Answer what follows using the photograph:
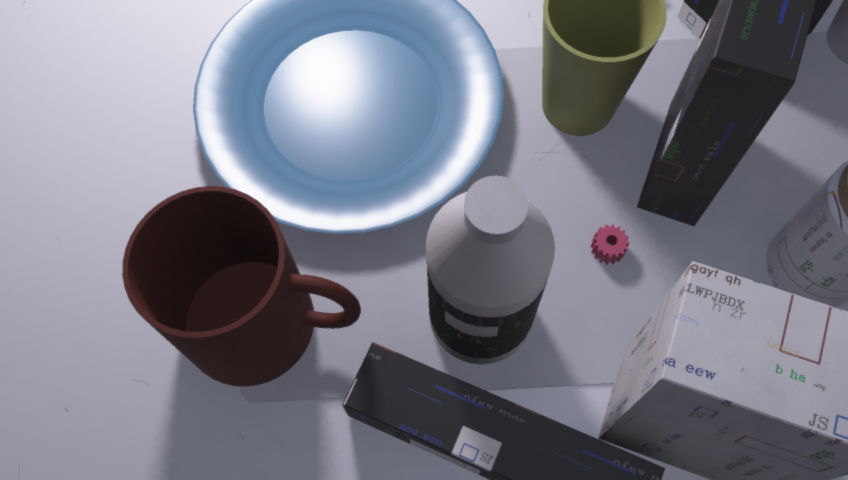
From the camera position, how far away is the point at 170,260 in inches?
19.78

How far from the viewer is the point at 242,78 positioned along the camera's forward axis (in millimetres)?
612

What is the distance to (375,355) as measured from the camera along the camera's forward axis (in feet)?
1.66

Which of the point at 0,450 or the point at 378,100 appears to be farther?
the point at 378,100

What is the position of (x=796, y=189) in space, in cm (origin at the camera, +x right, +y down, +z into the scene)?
(25.7, -3.5, 58.1)

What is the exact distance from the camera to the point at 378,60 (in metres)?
0.62

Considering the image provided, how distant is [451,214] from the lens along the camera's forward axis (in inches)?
16.90

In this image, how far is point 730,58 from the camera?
16.28 inches

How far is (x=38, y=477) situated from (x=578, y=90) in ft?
1.36

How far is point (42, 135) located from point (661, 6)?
43.7 centimetres

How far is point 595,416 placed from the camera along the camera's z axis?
526 millimetres

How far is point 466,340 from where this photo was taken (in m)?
0.49

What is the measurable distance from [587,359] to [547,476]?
0.09 meters

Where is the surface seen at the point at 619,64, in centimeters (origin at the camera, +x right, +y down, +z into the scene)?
(11.6, -10.4, 50.0)

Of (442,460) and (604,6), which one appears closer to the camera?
(442,460)

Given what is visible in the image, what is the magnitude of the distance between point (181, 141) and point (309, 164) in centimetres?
9.7

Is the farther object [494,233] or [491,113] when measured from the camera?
[491,113]
